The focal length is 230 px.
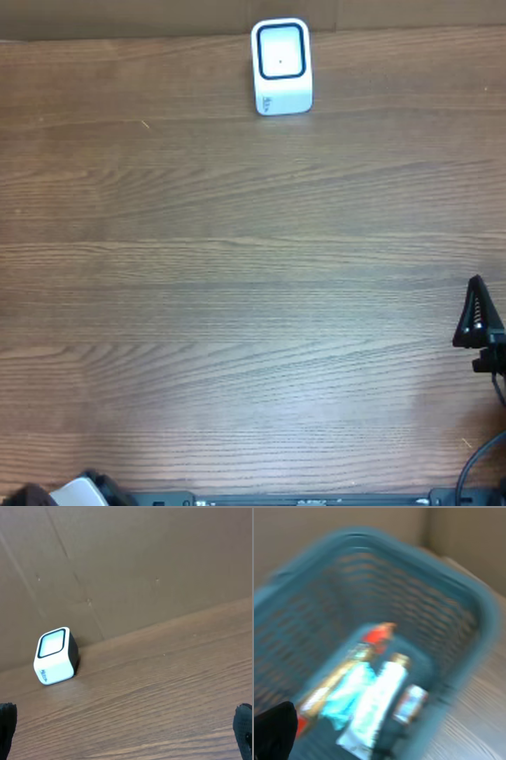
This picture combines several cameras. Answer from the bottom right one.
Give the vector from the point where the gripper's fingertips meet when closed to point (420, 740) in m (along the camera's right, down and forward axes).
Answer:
(0.030, 0.078, 0.139)

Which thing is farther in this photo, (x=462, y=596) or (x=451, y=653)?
(x=451, y=653)

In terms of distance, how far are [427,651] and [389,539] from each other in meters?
0.27

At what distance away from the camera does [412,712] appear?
1.430 feet

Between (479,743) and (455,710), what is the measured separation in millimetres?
82

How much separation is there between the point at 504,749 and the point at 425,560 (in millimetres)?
423

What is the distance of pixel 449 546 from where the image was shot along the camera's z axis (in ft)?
2.28

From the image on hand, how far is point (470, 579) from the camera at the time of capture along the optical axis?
1.011ft

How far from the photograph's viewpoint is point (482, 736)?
463 mm

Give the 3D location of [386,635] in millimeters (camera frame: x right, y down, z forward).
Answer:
(18, 4, 556)

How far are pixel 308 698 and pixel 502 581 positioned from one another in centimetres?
59.8

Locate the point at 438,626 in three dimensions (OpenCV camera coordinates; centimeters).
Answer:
(10.9, -1.4, 41.5)

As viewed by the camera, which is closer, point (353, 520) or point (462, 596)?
point (462, 596)

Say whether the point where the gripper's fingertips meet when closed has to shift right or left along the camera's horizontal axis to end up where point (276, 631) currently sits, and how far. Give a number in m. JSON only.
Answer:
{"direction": "left", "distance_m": 0.176}

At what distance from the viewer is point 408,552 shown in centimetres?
34.2

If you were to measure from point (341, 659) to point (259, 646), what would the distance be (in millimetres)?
197

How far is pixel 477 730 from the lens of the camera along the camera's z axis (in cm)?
47.0

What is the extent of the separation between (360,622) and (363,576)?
0.497 feet

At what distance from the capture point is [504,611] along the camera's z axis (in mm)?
604

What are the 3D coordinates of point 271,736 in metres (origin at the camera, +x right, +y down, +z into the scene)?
(-0.038, 0.036, 0.085)

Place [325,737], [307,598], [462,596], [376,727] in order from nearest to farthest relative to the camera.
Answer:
[462,596] → [307,598] → [376,727] → [325,737]

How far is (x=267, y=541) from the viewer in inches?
16.00

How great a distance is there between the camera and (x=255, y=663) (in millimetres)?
395

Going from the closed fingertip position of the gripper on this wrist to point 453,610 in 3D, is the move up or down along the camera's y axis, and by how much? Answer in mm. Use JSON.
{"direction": "up", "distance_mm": 72}

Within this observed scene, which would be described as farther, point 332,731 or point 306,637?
point 332,731

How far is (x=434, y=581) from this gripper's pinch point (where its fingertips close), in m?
0.28

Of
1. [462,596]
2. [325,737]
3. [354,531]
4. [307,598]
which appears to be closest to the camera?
[462,596]
